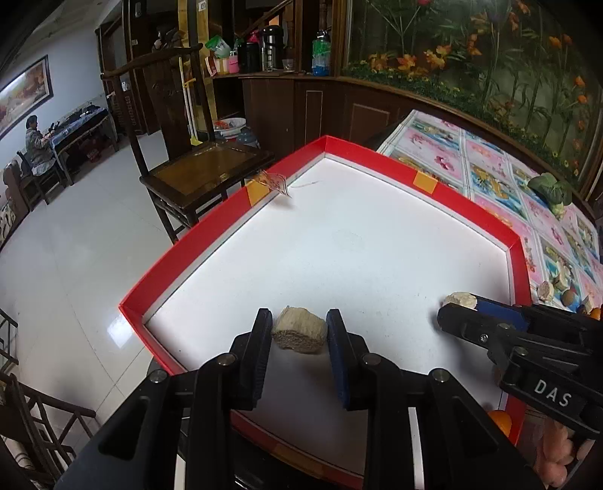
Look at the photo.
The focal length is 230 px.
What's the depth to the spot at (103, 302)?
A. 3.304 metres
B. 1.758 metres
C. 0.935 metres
C. 0.935 metres

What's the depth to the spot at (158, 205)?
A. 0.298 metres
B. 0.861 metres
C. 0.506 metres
B. 0.861 metres

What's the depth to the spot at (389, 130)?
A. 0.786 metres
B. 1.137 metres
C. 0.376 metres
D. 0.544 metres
C. 0.376 metres

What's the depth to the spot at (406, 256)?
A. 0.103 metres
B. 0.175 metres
B. 0.175 metres

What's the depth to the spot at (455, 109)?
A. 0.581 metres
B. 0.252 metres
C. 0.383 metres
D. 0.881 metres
D. 0.881 metres

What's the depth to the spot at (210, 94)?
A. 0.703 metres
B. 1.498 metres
B. 1.498 metres

